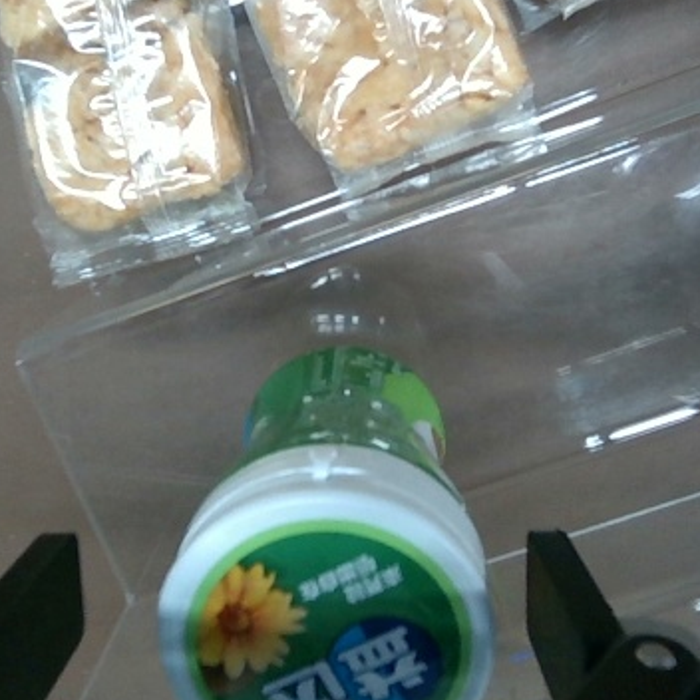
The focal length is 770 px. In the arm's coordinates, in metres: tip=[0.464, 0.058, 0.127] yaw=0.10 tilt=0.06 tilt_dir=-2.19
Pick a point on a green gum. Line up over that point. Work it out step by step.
Green gum: at (325, 589)
Going straight down, the gripper lands at: (310, 540)
Gap right in the image ≈ 0.006 m
Gap up in the image ≈ 0.011 m (as if seen from straight overhead; perspective puts the point's pixel below the landing spot)
Image right, in the arm's axes = (cos(yaw), sin(yaw)) = (cos(0.10), sin(0.10)) = (0.995, 0.100)
Image up, in the arm's axes = (-sin(yaw), cos(yaw)) = (-0.100, 0.995)
Move = gap right · image right + gap up · image up = 0.006 · (0.995, 0.100) + 0.011 · (-0.100, 0.995) = (0.005, 0.012) m
New position = tip + move = (0.464, 0.058) + (0.005, 0.012) = (0.469, 0.070) m
Length of the move = √(0.005² + 0.012²) = 0.013 m
Lined up to begin with (within 0.02 m)? 0.013 < 0.02, so yes
